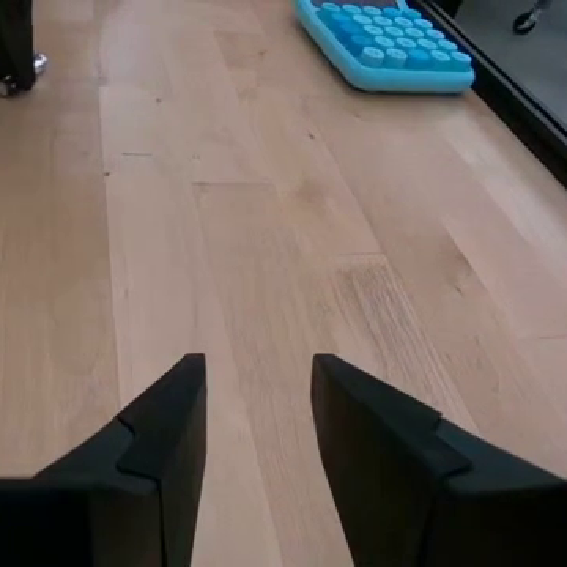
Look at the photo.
Q1. Please estimate the fingertips' distance from the blue calculator. Reply in plain English.
A1. Distance from the claw tips to the blue calculator is estimated at 33.5 cm.

